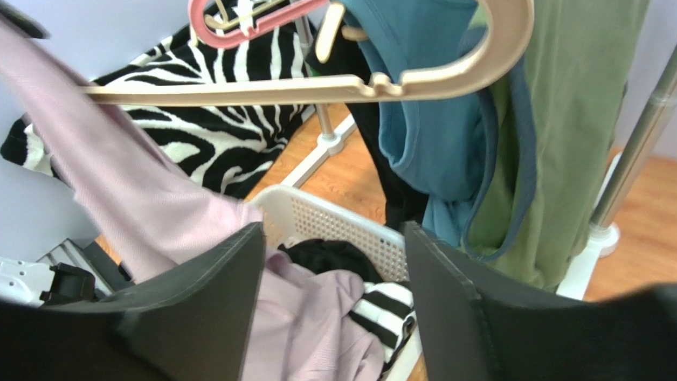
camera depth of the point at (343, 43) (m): 0.342
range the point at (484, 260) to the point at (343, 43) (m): 0.280
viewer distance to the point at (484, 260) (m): 0.392
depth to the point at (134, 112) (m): 0.655
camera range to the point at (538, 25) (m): 0.241
